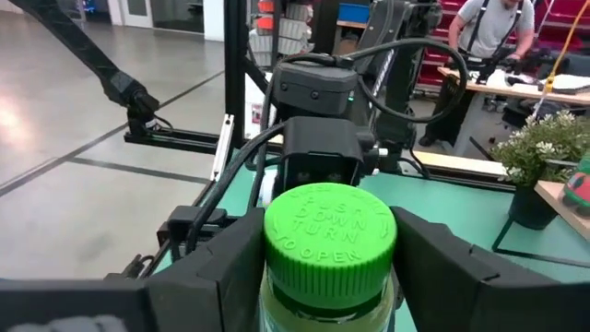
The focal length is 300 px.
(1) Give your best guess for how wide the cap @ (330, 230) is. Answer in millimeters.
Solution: 37mm.
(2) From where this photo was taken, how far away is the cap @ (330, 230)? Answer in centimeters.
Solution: 9.1cm.
